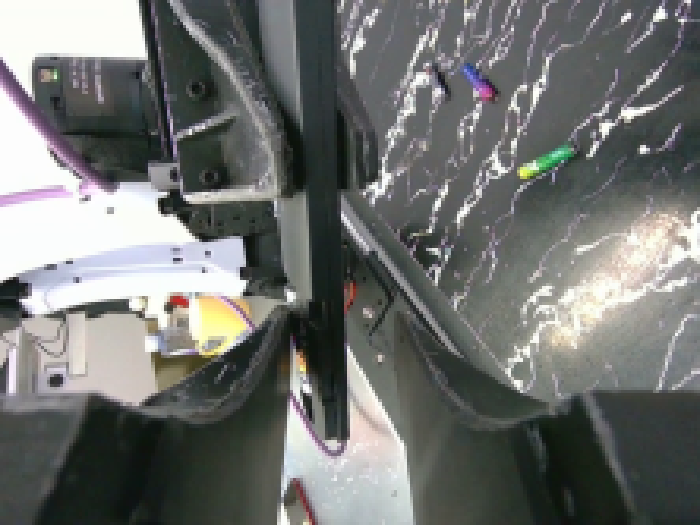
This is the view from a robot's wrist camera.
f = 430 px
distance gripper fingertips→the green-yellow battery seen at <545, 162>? roughly 9.7 inches
